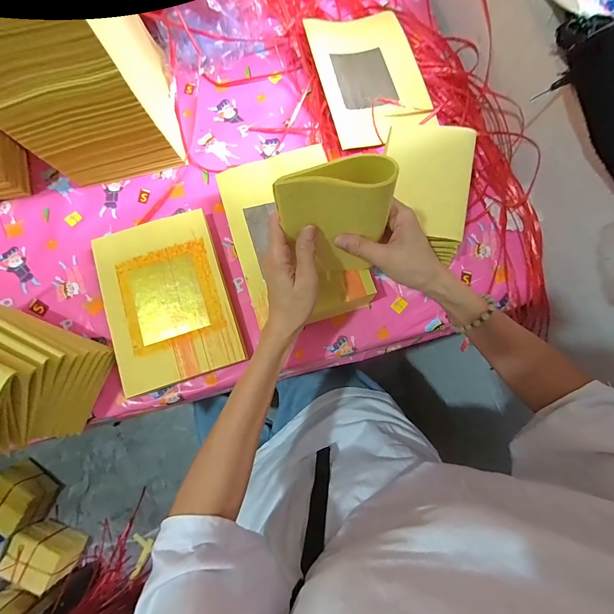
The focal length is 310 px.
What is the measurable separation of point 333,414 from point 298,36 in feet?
2.04

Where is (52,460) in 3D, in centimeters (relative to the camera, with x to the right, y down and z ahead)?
(-88.5, 53.5, 109.0)

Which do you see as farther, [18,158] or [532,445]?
[18,158]

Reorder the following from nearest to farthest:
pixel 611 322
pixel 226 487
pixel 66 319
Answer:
1. pixel 226 487
2. pixel 611 322
3. pixel 66 319

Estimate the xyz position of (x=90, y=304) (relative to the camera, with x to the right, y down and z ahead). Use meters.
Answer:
(-0.314, -0.002, 0.457)

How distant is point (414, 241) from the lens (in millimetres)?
325

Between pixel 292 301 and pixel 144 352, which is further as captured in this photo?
pixel 144 352

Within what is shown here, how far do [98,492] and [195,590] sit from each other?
3.802 feet

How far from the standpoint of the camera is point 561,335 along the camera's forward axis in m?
0.45

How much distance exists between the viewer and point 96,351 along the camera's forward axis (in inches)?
15.76

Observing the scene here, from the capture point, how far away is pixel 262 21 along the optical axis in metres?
0.54

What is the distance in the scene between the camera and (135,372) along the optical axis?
1.344 ft

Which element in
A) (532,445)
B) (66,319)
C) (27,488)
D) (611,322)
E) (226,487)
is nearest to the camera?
(226,487)

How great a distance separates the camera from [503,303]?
44.8 cm

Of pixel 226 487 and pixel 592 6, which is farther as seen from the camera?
pixel 592 6

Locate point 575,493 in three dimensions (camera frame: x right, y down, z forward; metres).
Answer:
(0.221, 0.155, 0.256)

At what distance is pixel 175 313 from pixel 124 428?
0.93m

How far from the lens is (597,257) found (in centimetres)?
38.6

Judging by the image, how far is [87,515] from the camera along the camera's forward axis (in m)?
1.07

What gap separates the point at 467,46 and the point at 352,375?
1.907ft

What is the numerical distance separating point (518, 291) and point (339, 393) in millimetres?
326

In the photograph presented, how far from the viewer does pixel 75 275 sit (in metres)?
0.46

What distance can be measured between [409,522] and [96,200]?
578 mm
